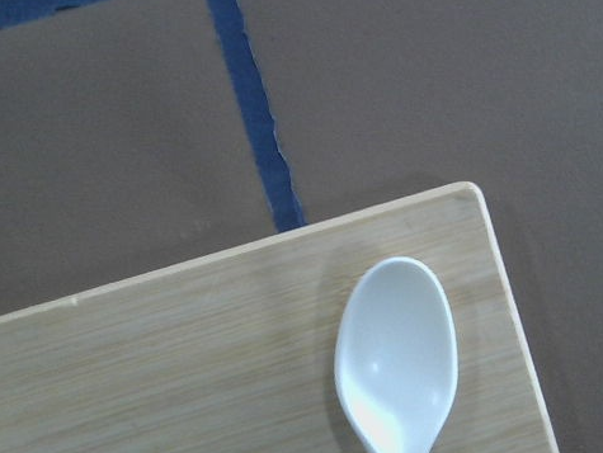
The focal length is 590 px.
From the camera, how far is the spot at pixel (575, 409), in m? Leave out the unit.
0.184
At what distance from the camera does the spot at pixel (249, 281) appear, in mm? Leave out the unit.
168
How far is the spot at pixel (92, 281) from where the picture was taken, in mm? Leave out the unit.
183
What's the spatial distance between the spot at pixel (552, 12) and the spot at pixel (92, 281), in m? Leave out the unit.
0.168
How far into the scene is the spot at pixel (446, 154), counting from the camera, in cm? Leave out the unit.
18.5
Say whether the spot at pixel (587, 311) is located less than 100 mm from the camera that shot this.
No.
